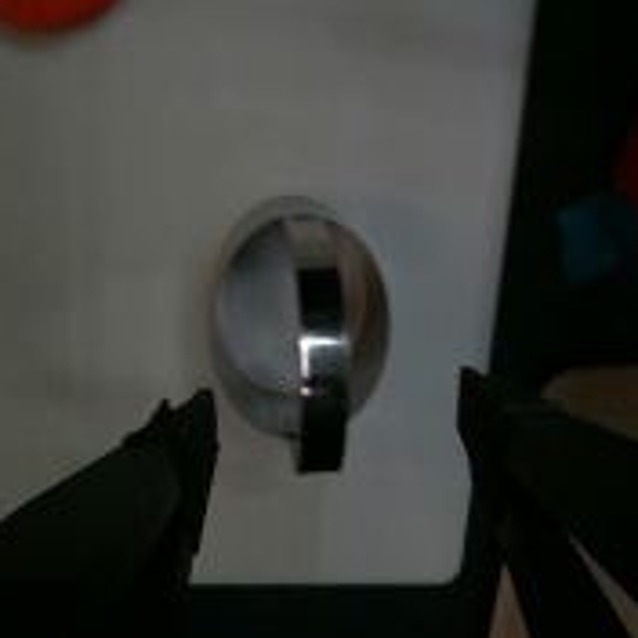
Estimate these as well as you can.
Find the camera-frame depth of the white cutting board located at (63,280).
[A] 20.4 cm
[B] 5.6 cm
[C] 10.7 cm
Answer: [A] 20.4 cm
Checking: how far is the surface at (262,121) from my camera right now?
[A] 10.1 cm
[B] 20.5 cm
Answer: [B] 20.5 cm
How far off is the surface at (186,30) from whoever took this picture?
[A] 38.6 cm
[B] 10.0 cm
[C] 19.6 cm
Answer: [C] 19.6 cm
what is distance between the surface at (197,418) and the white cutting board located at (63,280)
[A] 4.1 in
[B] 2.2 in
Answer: [A] 4.1 in
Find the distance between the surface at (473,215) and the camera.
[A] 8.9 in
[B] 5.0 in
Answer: [A] 8.9 in
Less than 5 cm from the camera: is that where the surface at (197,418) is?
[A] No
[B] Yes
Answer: [A] No
